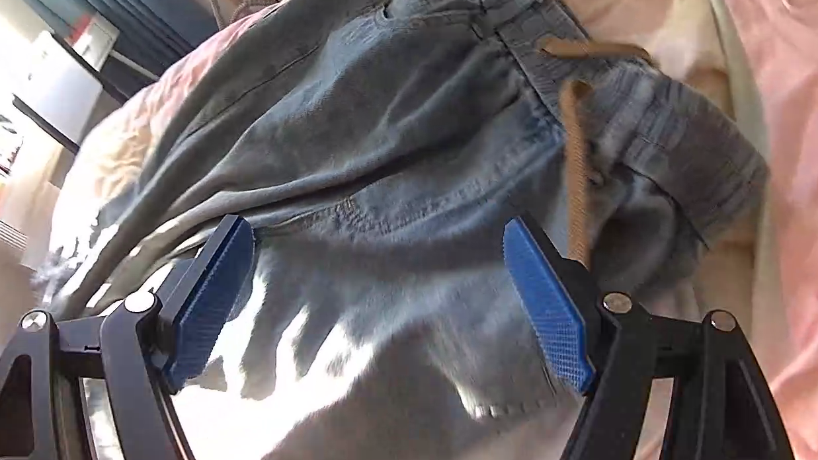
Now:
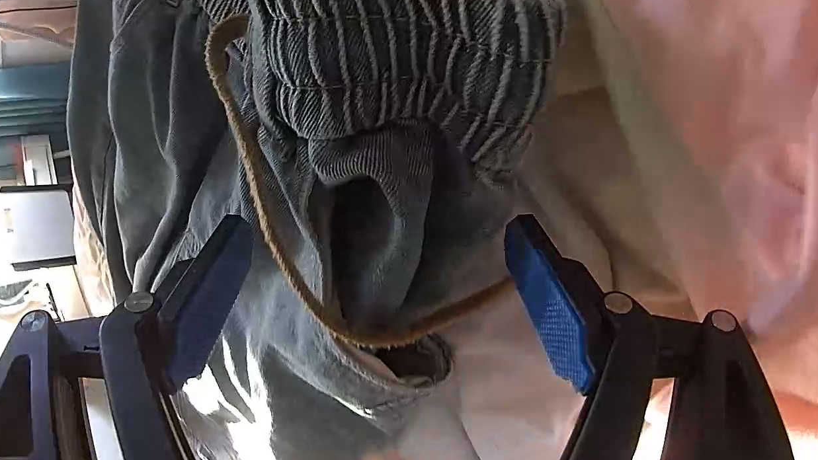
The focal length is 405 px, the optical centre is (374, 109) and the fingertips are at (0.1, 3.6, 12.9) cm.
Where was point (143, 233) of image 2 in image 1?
[260, 175]
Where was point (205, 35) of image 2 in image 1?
[502, 72]
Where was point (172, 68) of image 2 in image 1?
[456, 76]
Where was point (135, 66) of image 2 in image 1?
[415, 50]
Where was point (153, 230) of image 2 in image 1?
[283, 178]
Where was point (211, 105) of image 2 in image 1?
[461, 122]
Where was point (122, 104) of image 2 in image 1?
[369, 66]
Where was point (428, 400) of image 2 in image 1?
[538, 418]
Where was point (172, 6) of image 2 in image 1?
[477, 34]
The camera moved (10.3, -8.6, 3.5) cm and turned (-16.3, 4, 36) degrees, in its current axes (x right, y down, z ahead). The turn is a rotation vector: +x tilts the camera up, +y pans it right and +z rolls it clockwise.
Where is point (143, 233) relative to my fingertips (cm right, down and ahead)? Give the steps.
Same point in image 1: (260, 175)
Lens distortion: too large to triangulate
Estimated depth ≈ 29.2 cm
Right of the camera ≈ -19.6 cm
Down from the camera ≈ 10.5 cm
Offset = (right, down, depth) − fingertips = (-19.6, 10.5, 29.2) − (0.1, 3.6, 12.9) = (-19.7, 6.9, 16.3) cm
Would the fingertips close on that exact spot? no
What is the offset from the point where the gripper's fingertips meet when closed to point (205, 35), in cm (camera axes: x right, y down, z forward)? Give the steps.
Same point in image 1: (502, 72)
Lens distortion: too large to triangulate
Estimated depth ≈ 19.3 cm
Right of the camera ≈ -8.7 cm
Down from the camera ≈ -3.8 cm
Offset = (right, down, depth) − fingertips = (-8.7, -3.8, 19.3) − (0.1, 3.6, 12.9) = (-8.8, -7.4, 6.4) cm
Would the fingertips close on that exact spot? no
